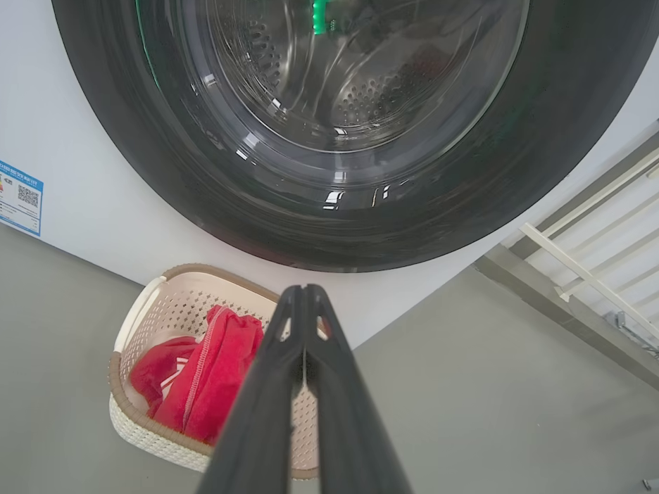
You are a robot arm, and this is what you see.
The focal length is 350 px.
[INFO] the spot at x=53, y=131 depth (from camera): 35.7 centimetres
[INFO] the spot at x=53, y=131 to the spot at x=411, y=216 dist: 42.0 centimetres
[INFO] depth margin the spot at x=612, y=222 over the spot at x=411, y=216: 104.3 centimetres
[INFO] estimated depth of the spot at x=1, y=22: 28.7 centimetres
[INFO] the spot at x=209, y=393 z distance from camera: 36.0 centimetres
